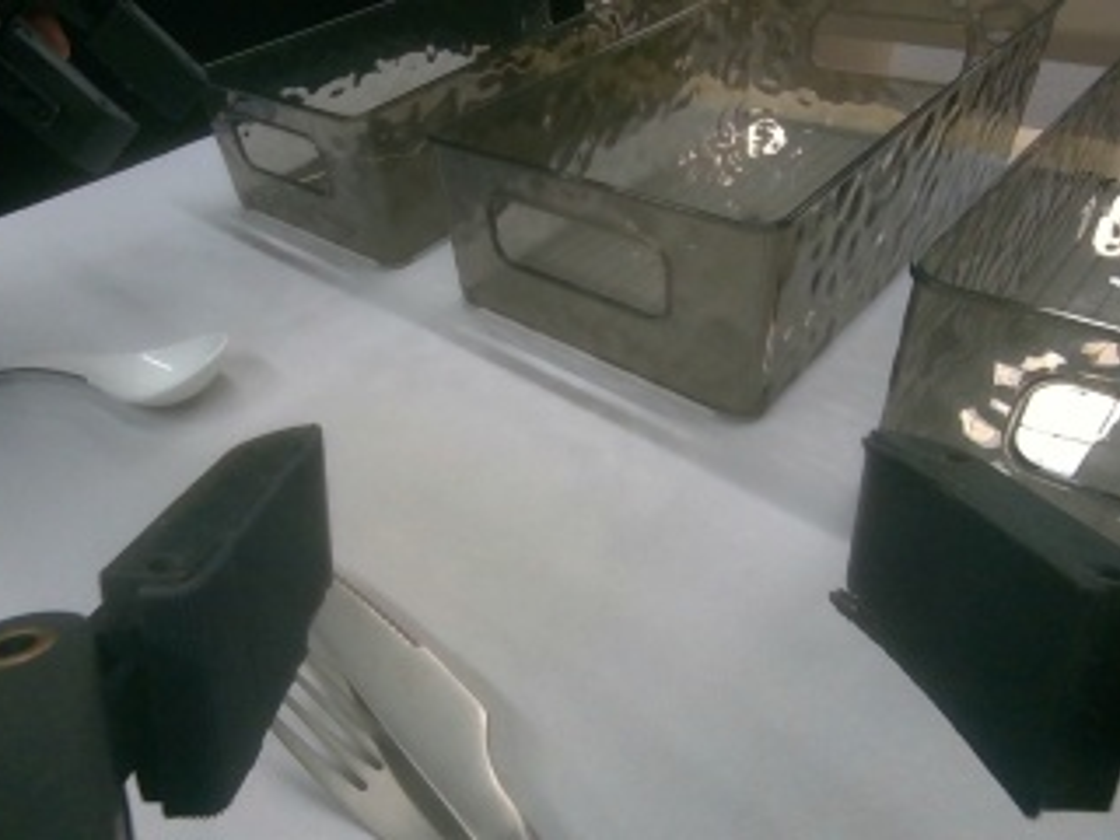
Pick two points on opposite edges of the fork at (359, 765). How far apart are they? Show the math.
Real size ≈ 1.9 cm
Edges: (330, 792), (390, 739)
Apparent size = √((390 − 330)² + (792 − 739)²) = 80 px
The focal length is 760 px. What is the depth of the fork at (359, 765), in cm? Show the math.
Distance from the camera = focal length × real size ÷ apparent size = 760 × 1.9 ÷ 80 = 18.1 cm
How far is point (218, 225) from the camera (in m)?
0.436
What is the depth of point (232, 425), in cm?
29.8
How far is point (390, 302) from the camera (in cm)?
35.3
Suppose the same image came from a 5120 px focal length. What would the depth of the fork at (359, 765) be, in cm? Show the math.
Distance from the camera = focal length × real size ÷ apparent size = 5120 × 1.9 ÷ 80 = 121.6 cm
